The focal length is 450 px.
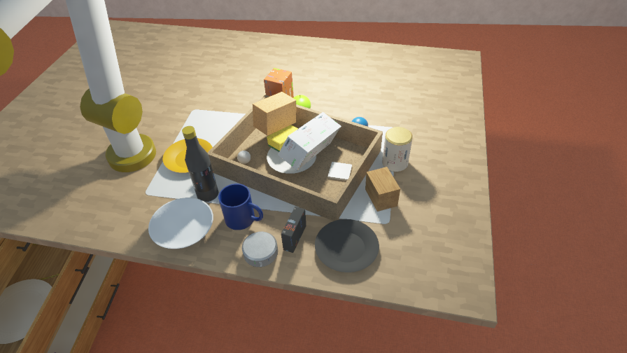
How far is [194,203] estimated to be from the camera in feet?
3.91

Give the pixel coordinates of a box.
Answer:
(274, 113)

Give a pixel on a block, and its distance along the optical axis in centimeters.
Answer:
(382, 189), 114.4 centimeters

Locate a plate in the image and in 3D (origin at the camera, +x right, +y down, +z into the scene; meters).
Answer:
[346, 245], at (0.082, 0.170, 1.109)

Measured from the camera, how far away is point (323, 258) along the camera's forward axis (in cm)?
107.3

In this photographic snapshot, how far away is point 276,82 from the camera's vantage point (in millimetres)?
1384

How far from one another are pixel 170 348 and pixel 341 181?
3.731 ft

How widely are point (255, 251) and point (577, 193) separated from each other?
78.66 inches

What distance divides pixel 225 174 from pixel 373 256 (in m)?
0.48

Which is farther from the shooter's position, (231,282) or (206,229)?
(231,282)

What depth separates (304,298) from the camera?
1994mm

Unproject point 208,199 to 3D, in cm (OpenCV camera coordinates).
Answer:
(-28.3, 6.1, 121.8)

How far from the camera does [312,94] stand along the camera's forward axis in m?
1.54

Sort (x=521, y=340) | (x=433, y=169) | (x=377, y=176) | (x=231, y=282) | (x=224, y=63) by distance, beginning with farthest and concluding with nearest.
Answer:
1. (x=231, y=282)
2. (x=521, y=340)
3. (x=224, y=63)
4. (x=433, y=169)
5. (x=377, y=176)

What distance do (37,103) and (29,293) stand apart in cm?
67.5

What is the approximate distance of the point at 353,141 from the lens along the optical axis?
135.5 cm

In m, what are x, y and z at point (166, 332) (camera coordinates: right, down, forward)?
(-0.620, 0.659, 1.907)

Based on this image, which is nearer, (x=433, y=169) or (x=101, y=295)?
(x=433, y=169)

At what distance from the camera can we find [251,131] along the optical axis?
140.5 centimetres

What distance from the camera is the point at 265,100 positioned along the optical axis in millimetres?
1308
